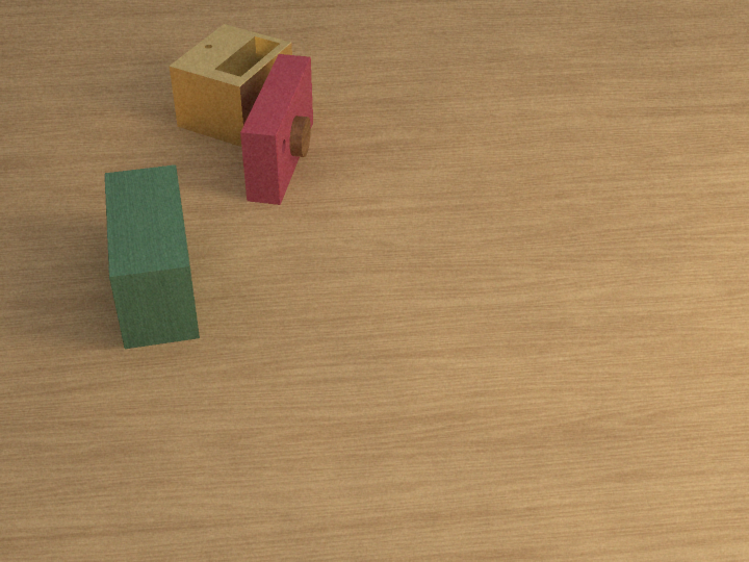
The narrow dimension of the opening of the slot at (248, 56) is 2 cm.
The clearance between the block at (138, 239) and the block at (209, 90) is 9 cm.
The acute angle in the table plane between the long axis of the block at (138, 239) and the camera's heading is 12 degrees.
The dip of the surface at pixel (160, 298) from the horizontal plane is 90 degrees.
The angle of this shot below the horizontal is 42 degrees.
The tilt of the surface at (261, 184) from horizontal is 90 degrees.
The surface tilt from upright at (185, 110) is 0 degrees.
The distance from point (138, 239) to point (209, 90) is 17 cm.
